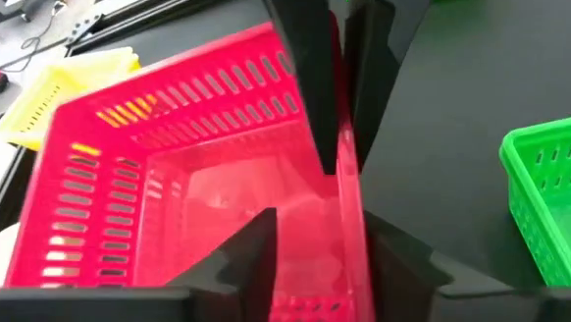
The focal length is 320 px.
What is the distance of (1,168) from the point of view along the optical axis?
0.399 meters

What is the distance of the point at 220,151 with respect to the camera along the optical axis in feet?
0.611

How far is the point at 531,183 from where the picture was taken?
0.144 m

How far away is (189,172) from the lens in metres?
0.189

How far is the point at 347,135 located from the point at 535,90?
0.218 meters

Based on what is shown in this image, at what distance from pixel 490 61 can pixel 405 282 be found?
0.264m

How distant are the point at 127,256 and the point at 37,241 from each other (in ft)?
0.145

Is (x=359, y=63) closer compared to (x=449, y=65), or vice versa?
(x=359, y=63)

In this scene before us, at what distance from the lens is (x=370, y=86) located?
9.8 cm

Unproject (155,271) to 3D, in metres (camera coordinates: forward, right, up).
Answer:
(0.172, -0.071, -0.060)

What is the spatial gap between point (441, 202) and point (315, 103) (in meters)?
0.165

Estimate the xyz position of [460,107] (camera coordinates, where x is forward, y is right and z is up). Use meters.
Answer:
(0.251, 0.139, 0.042)

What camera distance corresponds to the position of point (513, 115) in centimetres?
23.3

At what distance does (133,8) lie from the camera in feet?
1.678

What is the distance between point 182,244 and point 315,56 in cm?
12.8

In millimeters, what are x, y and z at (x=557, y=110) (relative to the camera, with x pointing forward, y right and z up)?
(224, 194, 36)

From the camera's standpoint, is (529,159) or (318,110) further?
(529,159)

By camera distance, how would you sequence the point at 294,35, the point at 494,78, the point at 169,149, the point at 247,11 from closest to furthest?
the point at 294,35 < the point at 169,149 < the point at 494,78 < the point at 247,11

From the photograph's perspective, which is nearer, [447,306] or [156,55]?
[447,306]

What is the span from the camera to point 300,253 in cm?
14.5

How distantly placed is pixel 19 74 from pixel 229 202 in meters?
3.139

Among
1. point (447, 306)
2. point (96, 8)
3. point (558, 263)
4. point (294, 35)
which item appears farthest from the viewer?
point (96, 8)

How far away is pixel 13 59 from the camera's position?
2640mm
